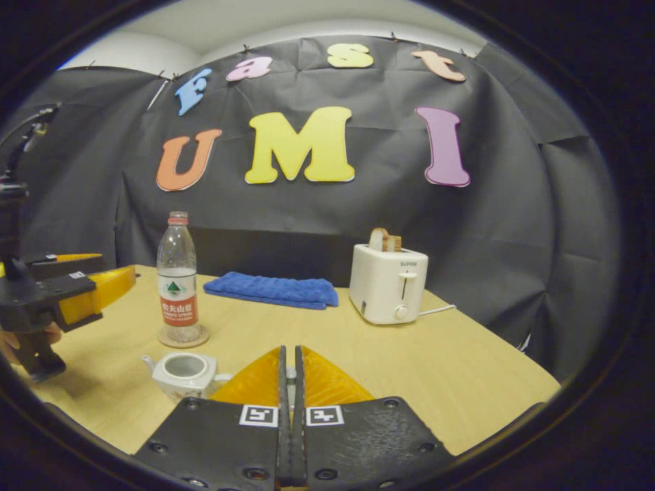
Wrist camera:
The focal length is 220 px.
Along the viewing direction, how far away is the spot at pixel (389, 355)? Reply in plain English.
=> In camera coordinates, the spot at pixel (389, 355) has a depth of 30.9 centimetres.
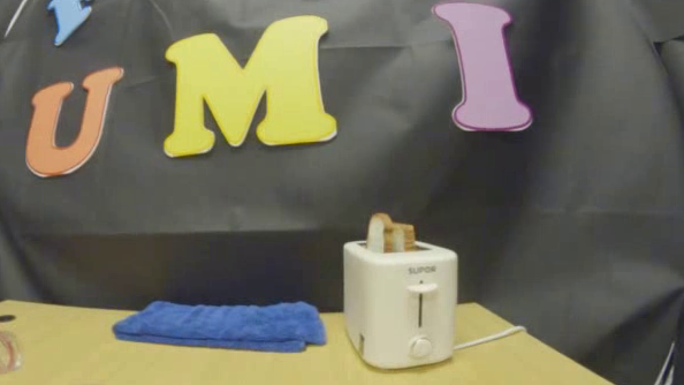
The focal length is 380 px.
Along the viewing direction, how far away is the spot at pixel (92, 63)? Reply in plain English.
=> In camera coordinates, the spot at pixel (92, 63) has a depth of 81.4 centimetres.
